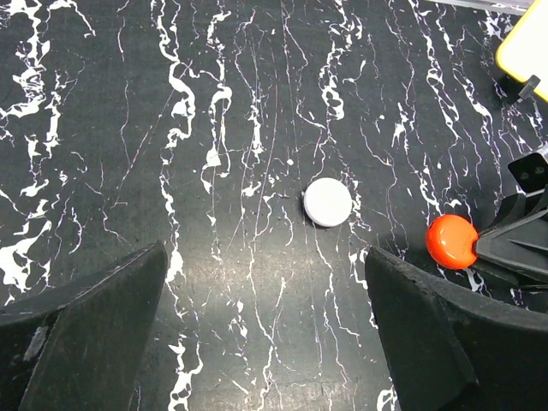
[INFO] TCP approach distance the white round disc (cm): 13.6
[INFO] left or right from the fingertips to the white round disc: right
